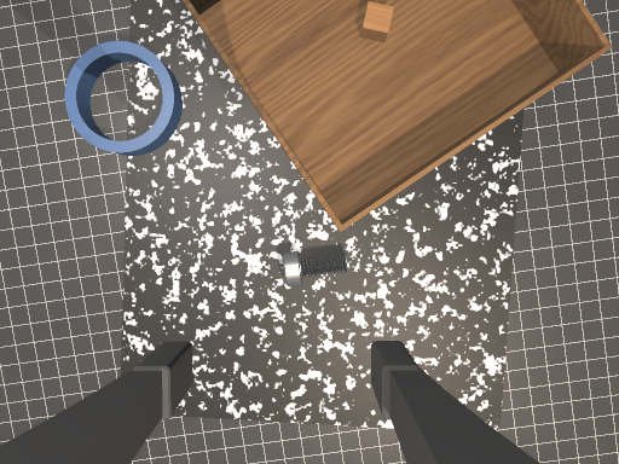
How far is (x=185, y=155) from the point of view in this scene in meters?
0.415

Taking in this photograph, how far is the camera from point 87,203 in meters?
0.422

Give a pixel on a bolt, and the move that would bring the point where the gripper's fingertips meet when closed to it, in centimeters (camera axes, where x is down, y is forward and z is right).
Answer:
(305, 267), offset (-1.0, 25.5, 0.5)

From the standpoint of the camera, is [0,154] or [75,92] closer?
[75,92]

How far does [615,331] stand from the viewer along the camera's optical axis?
16.46 inches

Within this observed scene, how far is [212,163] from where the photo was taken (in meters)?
0.415

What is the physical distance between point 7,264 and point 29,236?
34 millimetres

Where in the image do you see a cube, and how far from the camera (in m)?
[376, 22], 0.380 m

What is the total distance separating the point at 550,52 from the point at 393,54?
13.7 centimetres

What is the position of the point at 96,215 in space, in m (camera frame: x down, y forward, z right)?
(-0.015, 0.423, -0.201)

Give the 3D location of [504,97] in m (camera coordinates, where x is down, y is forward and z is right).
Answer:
(-0.121, 0.403, 0.176)

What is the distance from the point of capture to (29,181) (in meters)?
0.422

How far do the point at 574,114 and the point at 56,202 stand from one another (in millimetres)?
488

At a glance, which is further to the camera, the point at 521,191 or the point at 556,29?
the point at 521,191

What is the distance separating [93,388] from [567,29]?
52.5 cm

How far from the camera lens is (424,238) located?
0.414 metres

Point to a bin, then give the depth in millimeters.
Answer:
(394, 83), 404 millimeters

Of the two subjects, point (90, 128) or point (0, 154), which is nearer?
point (90, 128)

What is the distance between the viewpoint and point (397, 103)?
405 millimetres

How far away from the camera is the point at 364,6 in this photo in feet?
1.316
